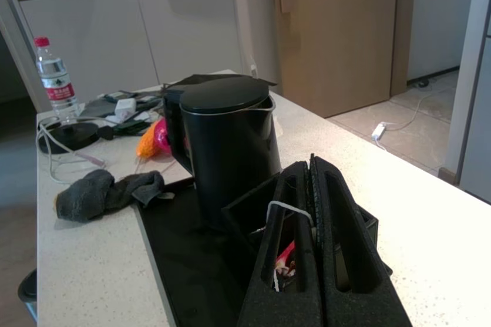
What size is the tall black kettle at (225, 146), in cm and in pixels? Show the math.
Actual size ≈ 16.8 cm
Opposite edges: (215, 79), (233, 199)
Apparent size = √((233 - 215)² + (199 - 79)²) = 121 px
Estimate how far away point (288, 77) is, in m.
2.50
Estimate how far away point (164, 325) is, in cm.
42.4
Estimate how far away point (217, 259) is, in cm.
49.9
